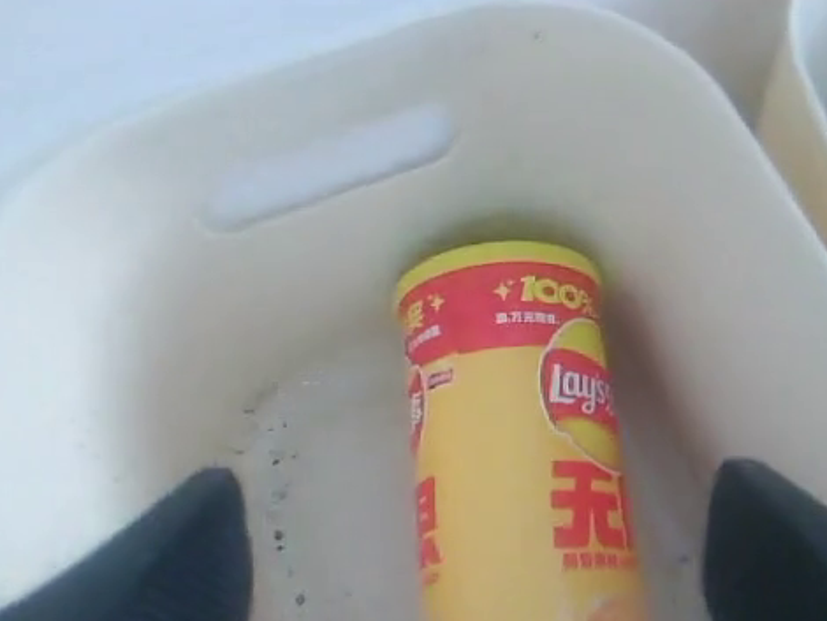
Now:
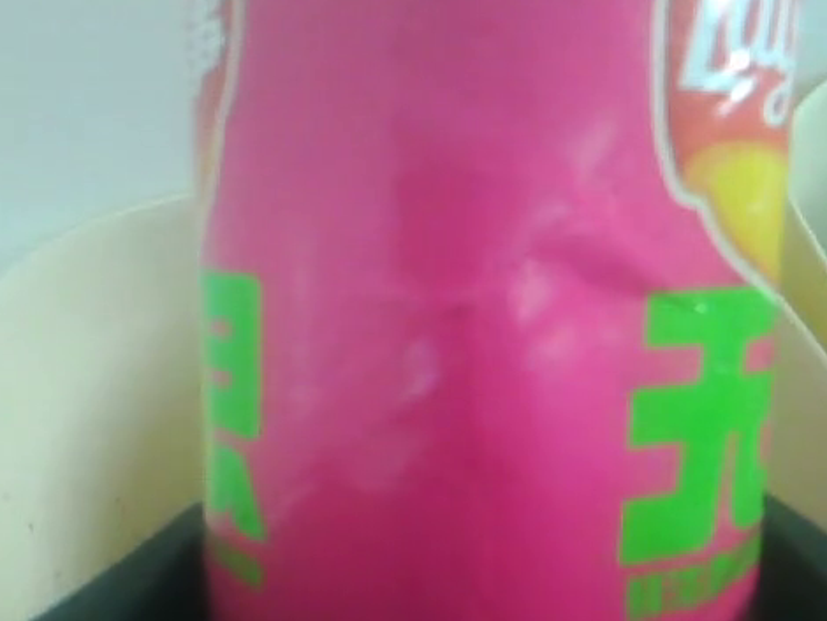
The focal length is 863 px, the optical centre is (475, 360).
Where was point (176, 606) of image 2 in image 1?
on the gripper
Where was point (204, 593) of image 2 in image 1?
on the gripper
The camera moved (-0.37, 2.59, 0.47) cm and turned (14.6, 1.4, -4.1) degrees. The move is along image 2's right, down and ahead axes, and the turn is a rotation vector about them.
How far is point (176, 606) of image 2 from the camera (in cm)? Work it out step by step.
In image 1: it moves with the camera, so can't triangulate
Depth ≈ 9.7 cm
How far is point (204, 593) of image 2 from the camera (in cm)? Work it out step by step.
In image 1: it moves with the camera, so can't triangulate
Depth ≈ 10.3 cm
